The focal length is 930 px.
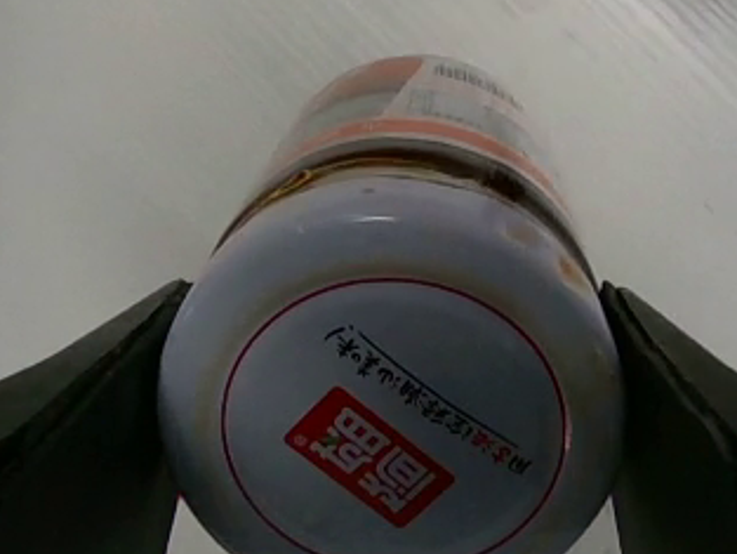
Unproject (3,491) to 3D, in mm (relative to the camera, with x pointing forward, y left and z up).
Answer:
(84, 32, -18)

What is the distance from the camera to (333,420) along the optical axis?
118 millimetres

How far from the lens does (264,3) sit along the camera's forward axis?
282mm

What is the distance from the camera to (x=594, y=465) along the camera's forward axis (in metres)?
0.117

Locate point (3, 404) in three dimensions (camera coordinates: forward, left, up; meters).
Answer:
(0.098, 0.037, -0.013)

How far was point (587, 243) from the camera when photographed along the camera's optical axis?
0.932 ft

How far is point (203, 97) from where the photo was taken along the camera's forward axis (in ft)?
0.961

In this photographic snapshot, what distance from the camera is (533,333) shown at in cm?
11.0

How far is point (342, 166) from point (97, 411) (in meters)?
0.043

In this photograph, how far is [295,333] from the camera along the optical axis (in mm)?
114

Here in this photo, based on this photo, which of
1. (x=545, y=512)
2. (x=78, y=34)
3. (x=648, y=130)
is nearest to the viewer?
(x=545, y=512)

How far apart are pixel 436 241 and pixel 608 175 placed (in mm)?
183

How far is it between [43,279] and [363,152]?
0.220m

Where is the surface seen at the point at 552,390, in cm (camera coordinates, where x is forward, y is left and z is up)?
(11.2, -2.2, -1.4)

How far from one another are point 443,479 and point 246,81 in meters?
0.197

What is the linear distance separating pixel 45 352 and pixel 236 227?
21.9 centimetres

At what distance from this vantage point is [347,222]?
4.33 inches

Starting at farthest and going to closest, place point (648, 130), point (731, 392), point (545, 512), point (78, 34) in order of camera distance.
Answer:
point (78, 34) > point (648, 130) > point (545, 512) > point (731, 392)

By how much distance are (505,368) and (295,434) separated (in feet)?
0.091

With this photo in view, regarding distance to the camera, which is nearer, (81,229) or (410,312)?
(410,312)

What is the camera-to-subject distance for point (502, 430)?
11.5 cm

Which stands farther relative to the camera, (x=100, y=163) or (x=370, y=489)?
(x=100, y=163)

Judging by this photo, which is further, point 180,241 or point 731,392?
point 180,241
